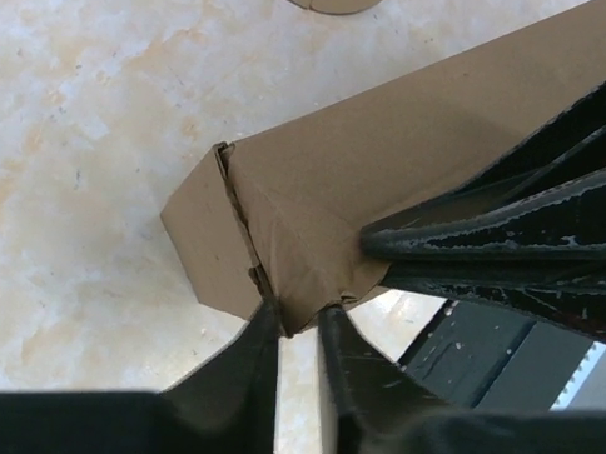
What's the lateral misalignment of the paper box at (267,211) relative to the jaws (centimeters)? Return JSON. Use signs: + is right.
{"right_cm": -0.9}

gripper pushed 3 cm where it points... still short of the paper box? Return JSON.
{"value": false}

